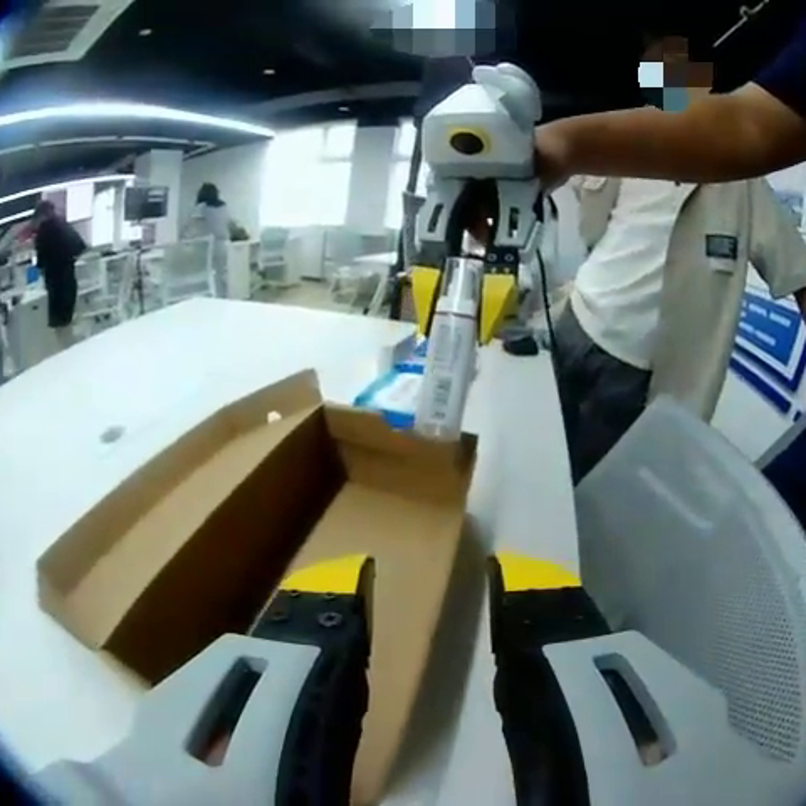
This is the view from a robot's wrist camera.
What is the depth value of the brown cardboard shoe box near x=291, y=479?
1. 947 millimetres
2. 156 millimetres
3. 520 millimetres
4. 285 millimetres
4. 285 millimetres
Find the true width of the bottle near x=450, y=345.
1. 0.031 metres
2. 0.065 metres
1. 0.031 metres
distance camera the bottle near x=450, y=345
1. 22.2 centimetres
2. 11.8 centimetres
1. 22.2 centimetres
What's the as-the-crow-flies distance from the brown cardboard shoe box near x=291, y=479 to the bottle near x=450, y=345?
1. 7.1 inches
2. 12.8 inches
1. 7.1 inches
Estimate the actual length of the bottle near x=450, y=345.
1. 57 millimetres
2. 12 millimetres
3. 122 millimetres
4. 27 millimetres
3. 122 millimetres
